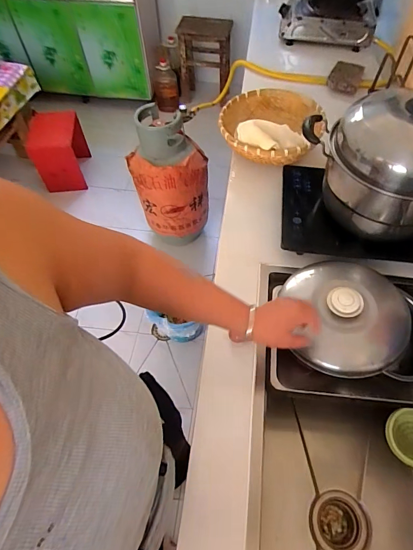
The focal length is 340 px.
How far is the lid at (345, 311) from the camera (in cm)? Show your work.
Edge pixels: (278, 297), (404, 297)
Physical size: about 25.5 cm
Size in pixels = 404 - 278 = 126 px
Distance from the camera = focal length * physical size / size in pixels = 340 * 25.5 / 126 = 68.8 cm
